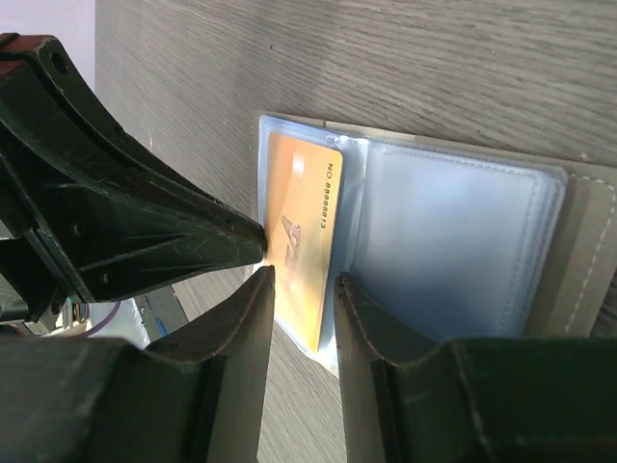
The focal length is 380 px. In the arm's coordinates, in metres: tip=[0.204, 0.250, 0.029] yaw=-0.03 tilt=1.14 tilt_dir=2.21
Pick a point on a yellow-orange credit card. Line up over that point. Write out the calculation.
Yellow-orange credit card: at (303, 185)
Where the gripper would land: (316, 274)
Offset right in the image: about -0.006 m
Offset up in the image: about 0.036 m
Image right, in the arm's axes = (cos(yaw), sin(yaw)) = (cos(-0.03), sin(-0.03)) = (1.000, -0.030)
Image up, in the arm's axes = (-sin(yaw), cos(yaw)) = (0.030, 1.000)
Move = offset right * image right + offset up * image up = -0.006 * (1.000, -0.030) + 0.036 * (0.030, 1.000) = (-0.005, 0.036) m
Goal = tip + move = (0.204, 0.250) + (-0.005, 0.036) = (0.199, 0.286) m
Length of the move = sqrt((-0.005)^2 + 0.036^2) = 0.036 m
Lined up to begin with (within 0.02 m)? 0.036 >= 0.02, so no
